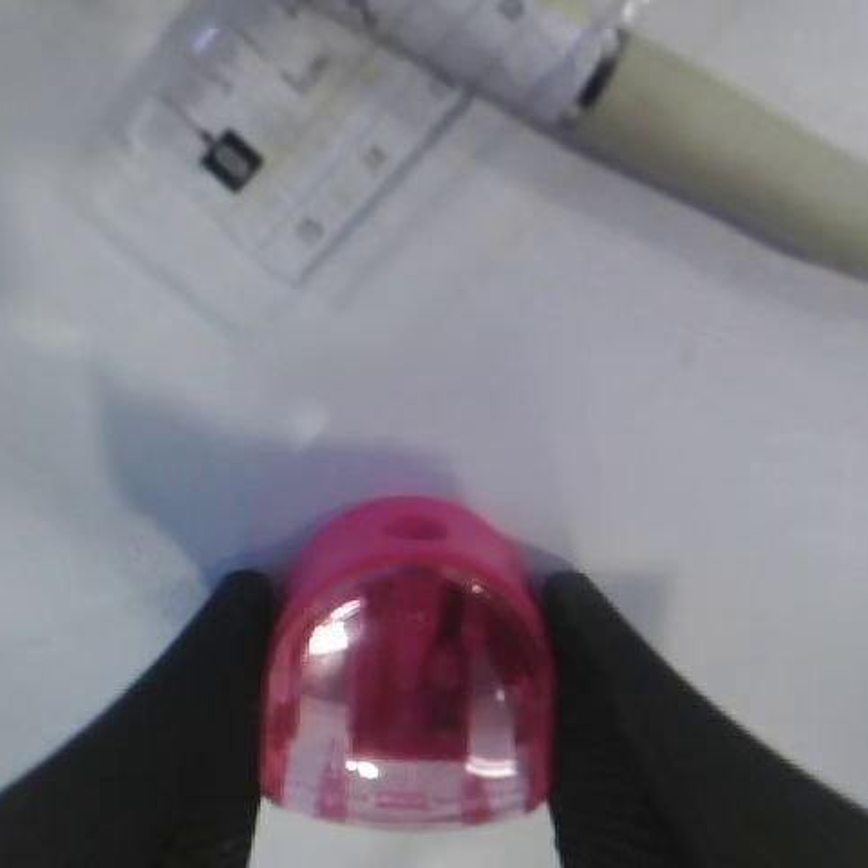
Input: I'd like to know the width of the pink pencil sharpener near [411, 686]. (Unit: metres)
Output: Approx. 0.033 metres.
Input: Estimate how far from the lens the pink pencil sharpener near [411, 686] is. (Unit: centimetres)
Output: Approx. 10.5 centimetres.
